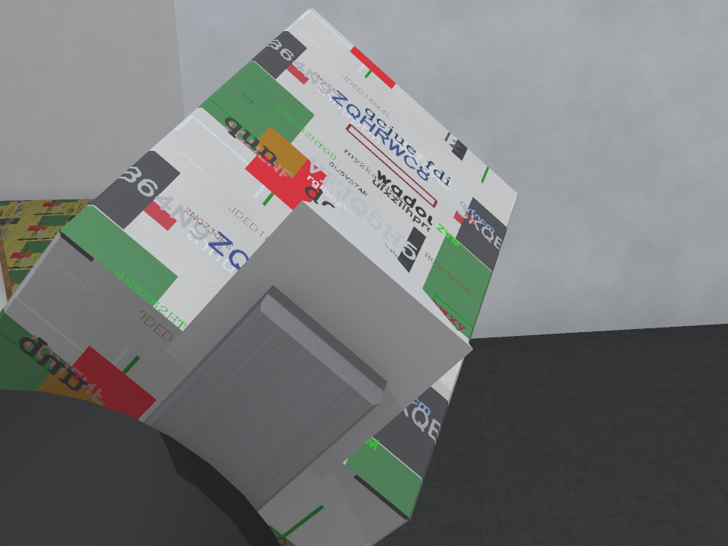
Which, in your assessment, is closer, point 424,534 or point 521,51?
point 424,534

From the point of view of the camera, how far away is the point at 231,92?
213 mm

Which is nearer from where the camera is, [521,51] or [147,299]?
[147,299]

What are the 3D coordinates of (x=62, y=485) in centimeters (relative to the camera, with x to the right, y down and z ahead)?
(-3.5, 2.5, 11.6)

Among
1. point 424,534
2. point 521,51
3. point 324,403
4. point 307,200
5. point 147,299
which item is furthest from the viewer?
point 521,51

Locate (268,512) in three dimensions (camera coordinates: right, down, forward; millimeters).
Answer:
(-17, 43, 178)

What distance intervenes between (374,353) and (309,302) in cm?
1.0

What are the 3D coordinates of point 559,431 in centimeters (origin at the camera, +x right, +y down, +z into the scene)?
(13.0, 10.5, 66.6)

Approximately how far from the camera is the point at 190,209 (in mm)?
181

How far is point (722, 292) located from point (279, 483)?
72.9cm

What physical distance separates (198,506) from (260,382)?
0.02m

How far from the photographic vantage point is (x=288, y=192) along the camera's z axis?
0.20 meters

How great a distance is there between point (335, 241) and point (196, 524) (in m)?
0.04

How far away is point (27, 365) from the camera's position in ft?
0.58

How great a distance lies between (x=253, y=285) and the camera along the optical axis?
12.5 centimetres

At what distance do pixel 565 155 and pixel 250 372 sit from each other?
2.116ft

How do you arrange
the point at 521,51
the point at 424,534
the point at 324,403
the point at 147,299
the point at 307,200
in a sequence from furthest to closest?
the point at 521,51
the point at 424,534
the point at 307,200
the point at 147,299
the point at 324,403

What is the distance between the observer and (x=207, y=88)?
2.287ft

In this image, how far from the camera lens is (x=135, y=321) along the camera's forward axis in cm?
16.3

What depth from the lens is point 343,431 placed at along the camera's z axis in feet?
0.41

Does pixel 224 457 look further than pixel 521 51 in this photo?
No

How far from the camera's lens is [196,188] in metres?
0.19
